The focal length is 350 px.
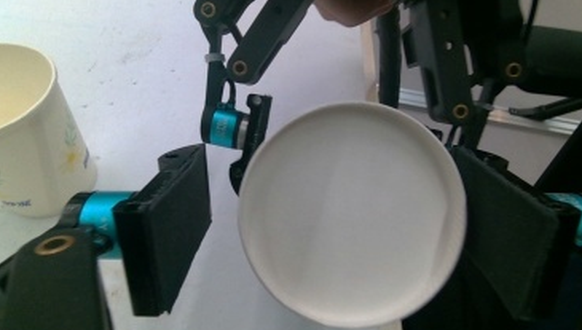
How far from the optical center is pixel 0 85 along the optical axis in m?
0.193

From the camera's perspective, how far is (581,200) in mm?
80

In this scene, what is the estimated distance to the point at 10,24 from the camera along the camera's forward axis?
0.328 metres

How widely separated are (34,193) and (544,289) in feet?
0.750

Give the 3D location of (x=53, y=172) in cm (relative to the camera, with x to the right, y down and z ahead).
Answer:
(-12.9, 0.4, 18.9)

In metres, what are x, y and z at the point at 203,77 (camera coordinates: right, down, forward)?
(-0.076, -0.076, 0.301)

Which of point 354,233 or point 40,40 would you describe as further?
point 40,40

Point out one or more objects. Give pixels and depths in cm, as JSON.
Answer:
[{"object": "cup", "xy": [8, 131], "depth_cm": 15.4}]

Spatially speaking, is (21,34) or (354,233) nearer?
(354,233)

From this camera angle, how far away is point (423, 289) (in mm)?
84

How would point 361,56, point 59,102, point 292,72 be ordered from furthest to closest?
point 361,56 > point 292,72 > point 59,102

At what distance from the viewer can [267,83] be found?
0.301 meters

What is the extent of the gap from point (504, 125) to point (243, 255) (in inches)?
47.67

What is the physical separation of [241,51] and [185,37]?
24.7 cm

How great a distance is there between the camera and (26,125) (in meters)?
0.159

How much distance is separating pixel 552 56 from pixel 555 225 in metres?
0.295

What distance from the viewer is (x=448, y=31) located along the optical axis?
116 millimetres

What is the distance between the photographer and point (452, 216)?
0.086m
